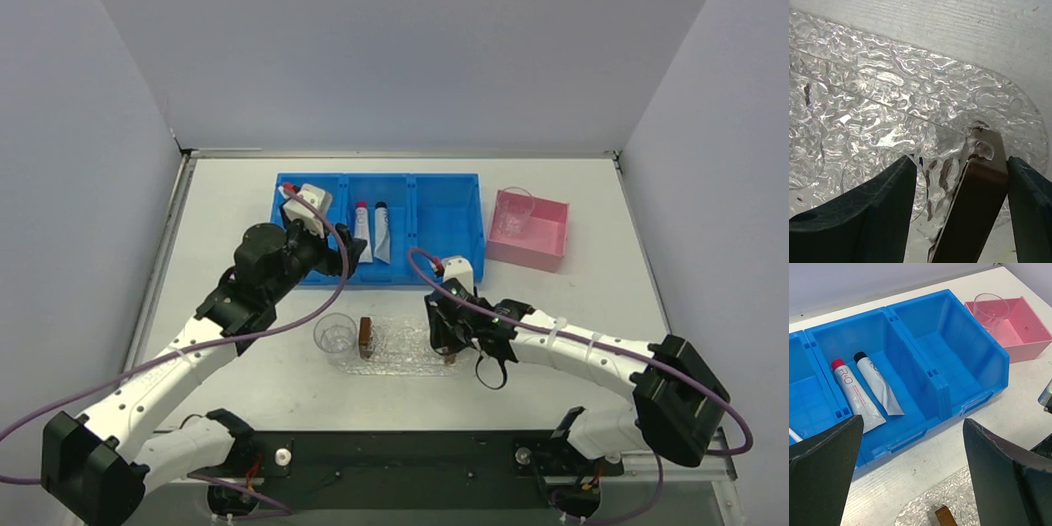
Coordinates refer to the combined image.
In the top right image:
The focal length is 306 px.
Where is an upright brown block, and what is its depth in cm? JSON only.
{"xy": [971, 227], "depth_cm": 12.9}
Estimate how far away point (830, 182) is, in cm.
21.1
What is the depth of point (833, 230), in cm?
5.8
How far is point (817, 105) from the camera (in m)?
0.201
